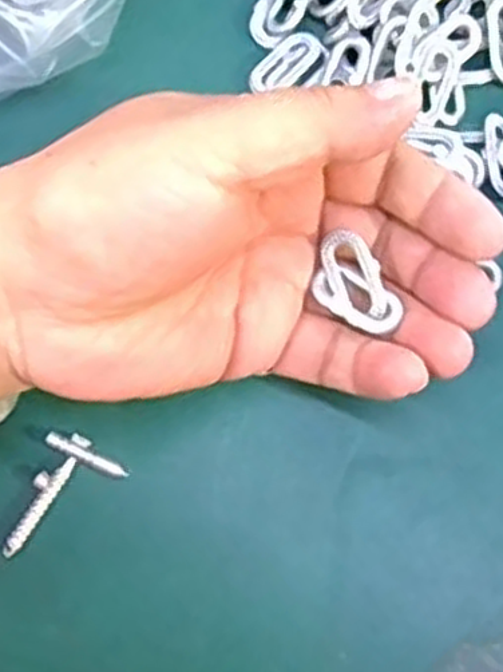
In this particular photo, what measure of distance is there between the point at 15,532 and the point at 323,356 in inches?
3.88

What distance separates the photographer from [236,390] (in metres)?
0.276

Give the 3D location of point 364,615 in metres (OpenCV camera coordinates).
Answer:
(0.032, 0.077, 0.262)

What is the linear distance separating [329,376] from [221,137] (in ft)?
0.256

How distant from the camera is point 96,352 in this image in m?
0.218

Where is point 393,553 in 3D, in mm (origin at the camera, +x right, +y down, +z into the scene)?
(40, 61, 265)

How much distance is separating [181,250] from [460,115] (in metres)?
0.129

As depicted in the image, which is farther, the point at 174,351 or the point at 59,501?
the point at 59,501

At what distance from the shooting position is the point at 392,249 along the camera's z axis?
25.0 centimetres

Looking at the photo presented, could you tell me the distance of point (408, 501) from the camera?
268mm

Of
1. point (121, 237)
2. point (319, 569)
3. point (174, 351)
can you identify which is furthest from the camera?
point (319, 569)

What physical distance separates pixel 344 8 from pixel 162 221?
0.426 ft

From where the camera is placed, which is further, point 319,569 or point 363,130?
point 319,569

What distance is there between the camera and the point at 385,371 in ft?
0.759

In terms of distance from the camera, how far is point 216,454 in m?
0.272

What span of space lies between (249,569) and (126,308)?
3.68 inches

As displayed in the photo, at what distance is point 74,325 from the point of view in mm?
213

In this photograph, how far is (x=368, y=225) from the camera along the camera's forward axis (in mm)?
250

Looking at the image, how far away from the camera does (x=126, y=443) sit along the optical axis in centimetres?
27.1

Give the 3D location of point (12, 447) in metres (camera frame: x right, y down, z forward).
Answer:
(-0.068, 0.032, 0.272)

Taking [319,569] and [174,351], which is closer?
[174,351]

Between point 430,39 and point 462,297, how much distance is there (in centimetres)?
9.3

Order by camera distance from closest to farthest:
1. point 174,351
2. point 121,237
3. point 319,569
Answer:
point 121,237 → point 174,351 → point 319,569
